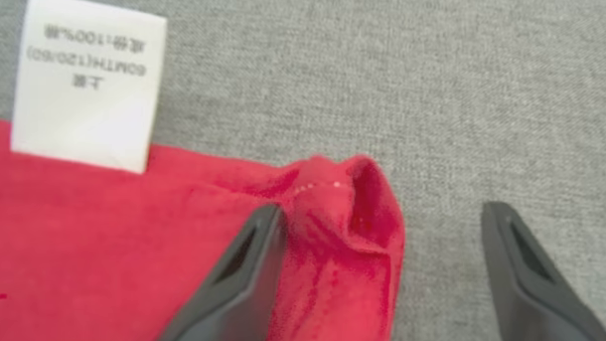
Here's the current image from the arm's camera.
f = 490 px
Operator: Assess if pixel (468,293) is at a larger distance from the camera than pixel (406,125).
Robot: No.
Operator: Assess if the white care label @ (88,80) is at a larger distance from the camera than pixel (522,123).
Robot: No.
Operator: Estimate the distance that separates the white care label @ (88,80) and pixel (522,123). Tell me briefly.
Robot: Just about 104 mm.
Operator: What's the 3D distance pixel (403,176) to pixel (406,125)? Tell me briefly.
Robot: Straight line: 16 mm.
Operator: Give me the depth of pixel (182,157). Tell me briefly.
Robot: Close to 111 mm.
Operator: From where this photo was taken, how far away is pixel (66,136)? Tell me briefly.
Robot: Around 106 mm.
